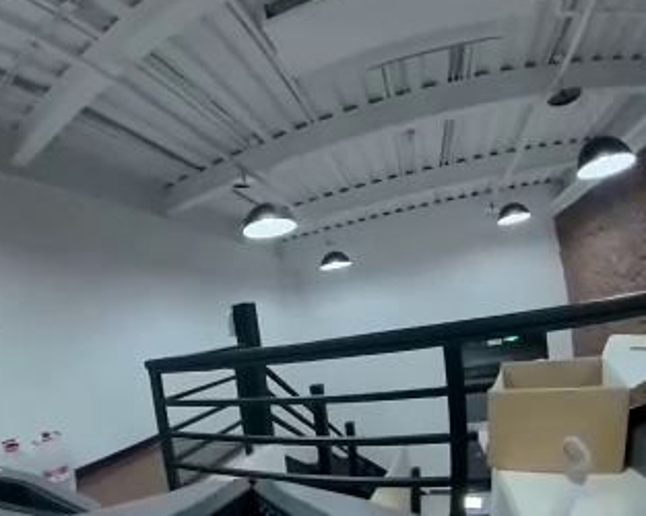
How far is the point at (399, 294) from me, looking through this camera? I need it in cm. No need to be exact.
649

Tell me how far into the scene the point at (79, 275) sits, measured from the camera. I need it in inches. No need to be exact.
92

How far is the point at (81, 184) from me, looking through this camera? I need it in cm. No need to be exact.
254

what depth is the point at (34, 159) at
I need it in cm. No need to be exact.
206

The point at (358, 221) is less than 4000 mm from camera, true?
no

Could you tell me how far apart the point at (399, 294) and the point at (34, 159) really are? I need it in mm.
6232

